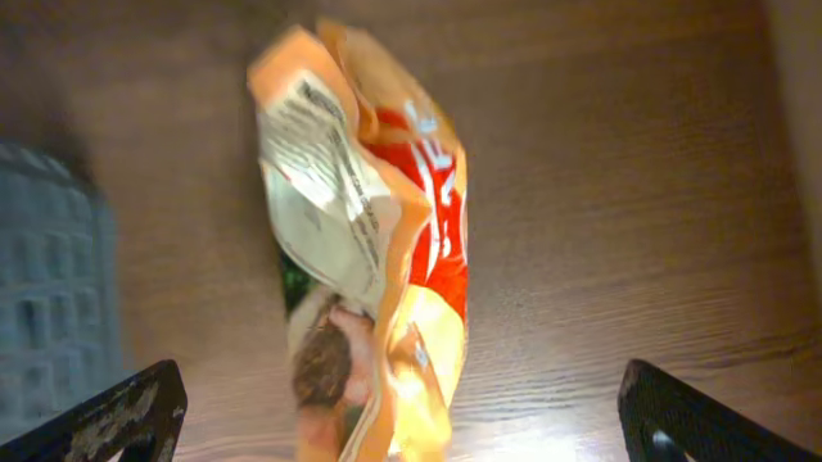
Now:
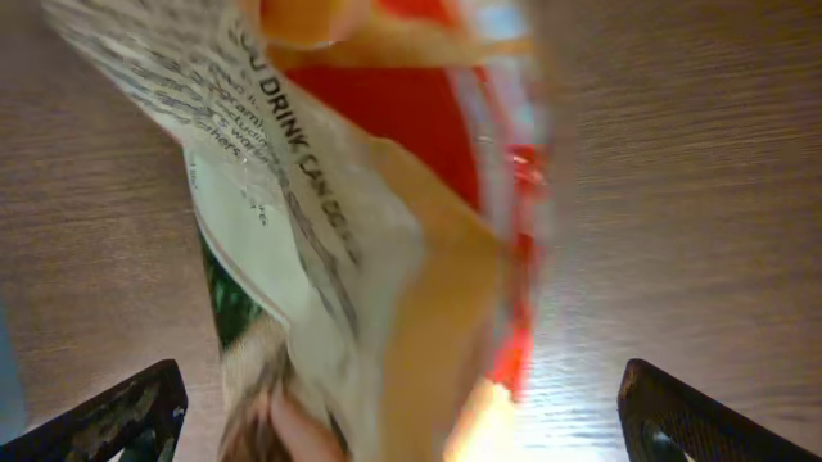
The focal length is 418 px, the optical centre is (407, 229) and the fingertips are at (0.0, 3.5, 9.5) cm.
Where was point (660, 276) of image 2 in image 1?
[577, 276]
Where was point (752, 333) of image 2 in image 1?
[648, 314]
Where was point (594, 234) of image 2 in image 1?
[525, 249]
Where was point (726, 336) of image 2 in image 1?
[630, 317]
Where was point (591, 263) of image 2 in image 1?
[526, 270]
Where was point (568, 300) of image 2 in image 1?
[514, 297]
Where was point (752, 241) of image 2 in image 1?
[638, 248]
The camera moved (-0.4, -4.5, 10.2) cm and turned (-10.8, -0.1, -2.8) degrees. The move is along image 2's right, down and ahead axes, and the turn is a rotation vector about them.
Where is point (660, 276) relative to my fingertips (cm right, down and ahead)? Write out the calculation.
Match in image 1: (577, 276)
Lens distortion: small
Without the rotation = (577, 276) rotated by (10.8, 0.1, 2.8) degrees = (576, 205)
Parallax in x = 576 − 660 = -84 px
Pixels from centre = 576 − 407 = 169 px
Depth = (focal length × move right − pixels from centre × move ahead) / parallax = (418 × (-0.4) − 169 × 10.2) / (-84) = (-167.2 − 1723.8) / (-84) = -1891 / (-84) = 22.5 cm
Right of the camera ≈ 13.8 cm
Down from the camera ≈ 2.6 cm
From the fingertips = (right, down, depth) − fingertips = (13.8, 2.6, 22.5) − (0.0, 3.5, 9.5) = (13.8, -0.9, 13.0) cm
Between the fingers? no
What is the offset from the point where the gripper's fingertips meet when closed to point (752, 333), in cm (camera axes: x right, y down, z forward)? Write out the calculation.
Match in image 1: (648, 314)
Lens distortion: small
Without the rotation = (648, 314) rotated by (10.8, 0.1, 2.8) degrees = (641, 245)
Parallax in x = 641 − 752 = -111 px
Pixels from centre = 641 − 407 = 234 px
Depth = (focal length × move right − pixels from centre × move ahead) / parallax = (418 × (-0.4) − 234 × 10.2) / (-111) = (-167.2 − 2386.8) / (-111) = -2554 / (-111) = 23.0 cm
Right of the camera ≈ 19.2 cm
Down from the camera ≈ 5.8 cm
From the fingertips = (right, down, depth) − fingertips = (19.2, 5.8, 23.0) − (0.0, 3.5, 9.5) = (19.2, 2.3, 13.5) cm
Between the fingers? no
